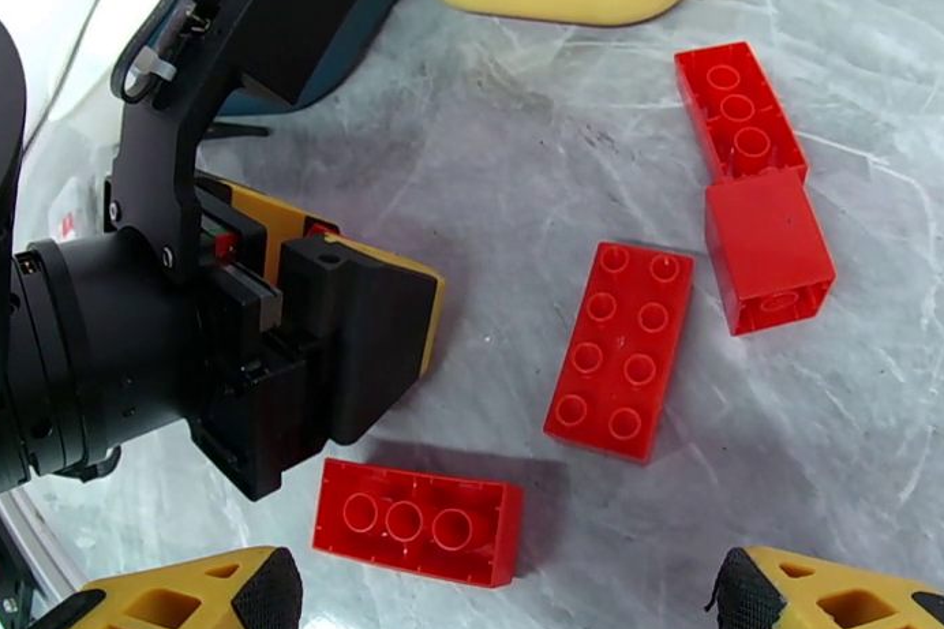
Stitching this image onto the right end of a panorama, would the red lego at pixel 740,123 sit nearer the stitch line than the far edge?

no

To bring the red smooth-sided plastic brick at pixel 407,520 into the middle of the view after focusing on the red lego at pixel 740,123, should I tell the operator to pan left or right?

left

